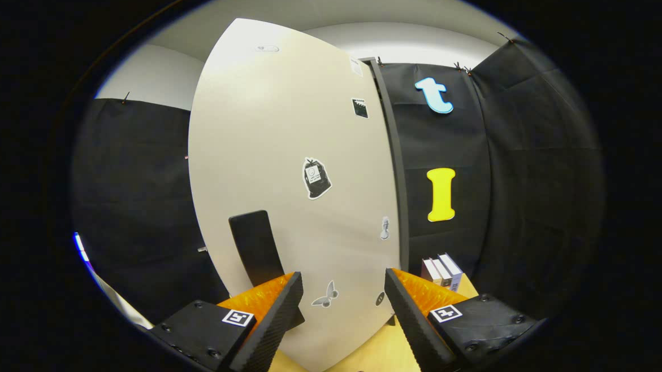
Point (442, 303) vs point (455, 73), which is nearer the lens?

Point (442, 303)

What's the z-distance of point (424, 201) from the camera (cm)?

Approximately 80.7 centimeters

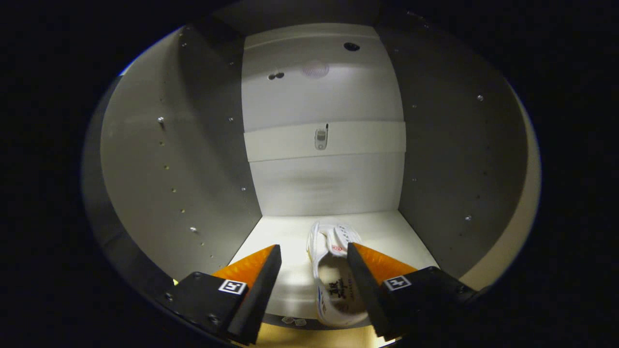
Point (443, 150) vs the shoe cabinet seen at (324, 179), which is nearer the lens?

Point (443, 150)

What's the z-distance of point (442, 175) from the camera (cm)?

Approximately 18.3 centimeters

